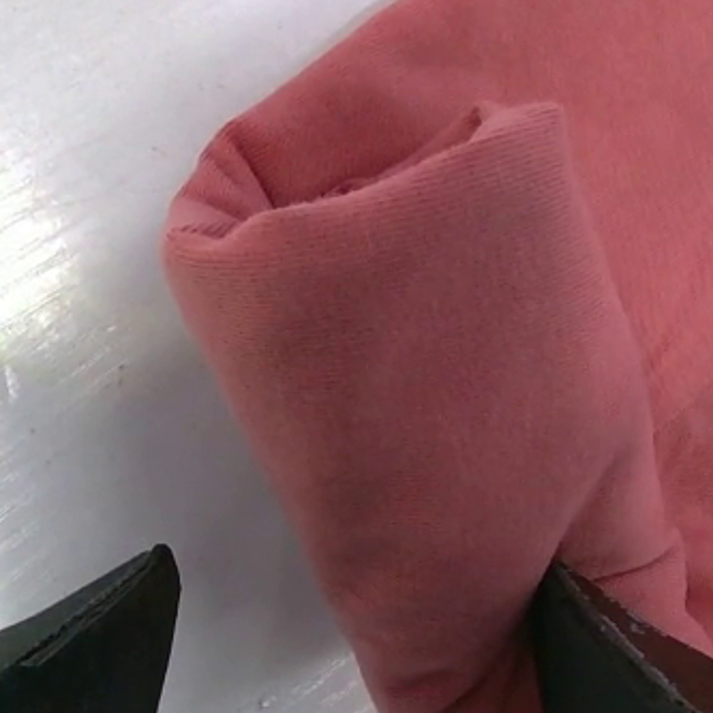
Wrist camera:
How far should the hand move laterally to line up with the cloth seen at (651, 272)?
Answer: 57 mm to the right
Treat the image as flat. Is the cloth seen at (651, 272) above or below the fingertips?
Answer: above
